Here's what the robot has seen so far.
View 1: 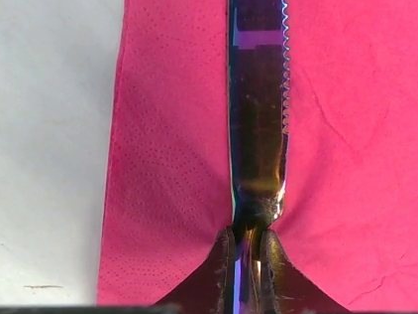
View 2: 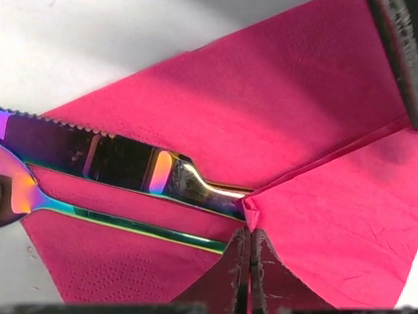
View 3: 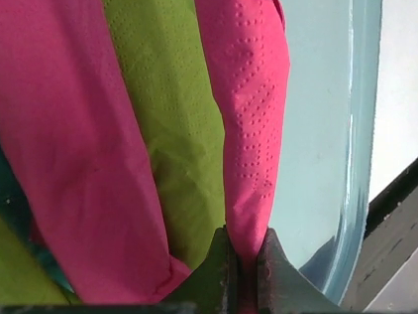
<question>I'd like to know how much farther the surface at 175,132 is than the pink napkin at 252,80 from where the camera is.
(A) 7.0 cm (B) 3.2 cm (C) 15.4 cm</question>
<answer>A</answer>
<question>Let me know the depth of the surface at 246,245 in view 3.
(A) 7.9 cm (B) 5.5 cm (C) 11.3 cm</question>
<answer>C</answer>
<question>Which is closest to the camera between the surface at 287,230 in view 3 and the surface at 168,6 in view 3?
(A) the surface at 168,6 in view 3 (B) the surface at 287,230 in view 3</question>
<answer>A</answer>
